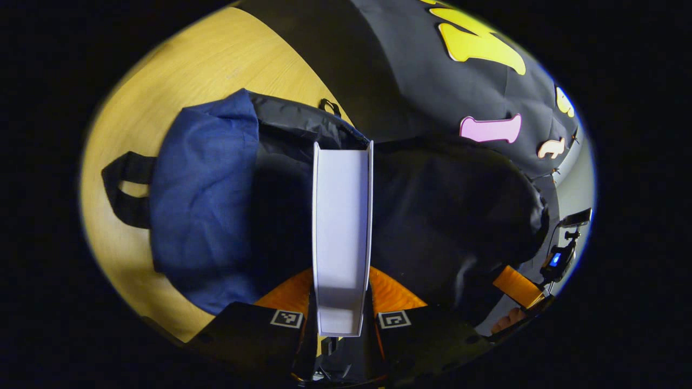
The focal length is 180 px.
1. Let me know the depth of pixel x=214, y=136. (Unit: inches) Digits only.
4.2
2. i need the depth for pixel x=235, y=232
(Unit: inches) Digits only.
5.0
3. hey which is further back, pixel x=236, y=216 or the white book at x=342, y=232
pixel x=236, y=216
4. What depth does the camera see pixel x=443, y=312 at (inches)? Digits only.
2.3
5. Tell me the distance from the viewpoint to pixel x=345, y=315. (Unit: inches) Digits only.
4.1
